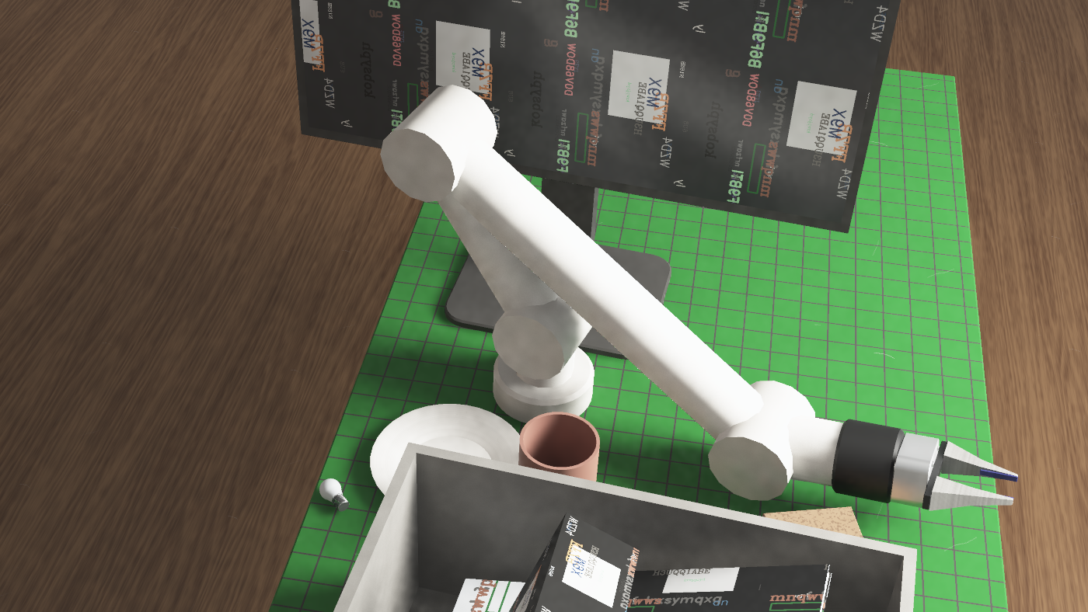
Measure the bulb at pixel <333, 494> to the spot at <985, 153>, straight line. [feet] Format: JSON
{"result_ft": 7.7}

distance the spot at <695, 67> and the monitor at pixel <618, 102>
[feet] Format: JSON
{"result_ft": 0.3}

Let me know the depth of the spot at <904, 449>. [feet] Format: JSON
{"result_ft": 4.2}

Give the 3D distance separating the spot at <750, 403> and the spot at <904, 449>. [feet] Format: JSON
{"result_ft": 0.5}

Compute the depth of the bulb at pixel <333, 494> in camera coordinates. [feet] Format: JSON
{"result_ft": 4.3}

Between the spot at <1, 395> and the spot at <595, 417>, which is at greater depth? Format: JSON
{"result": "spot at <1, 395>"}

Between the spot at <390, 517> and the monitor at pixel <618, 102>, which is at greater depth? Format: JSON
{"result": "monitor at pixel <618, 102>"}

Who is nearer to the camera, the spot at <985, 153> or the spot at <750, 403>? Format: JSON
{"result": "spot at <750, 403>"}

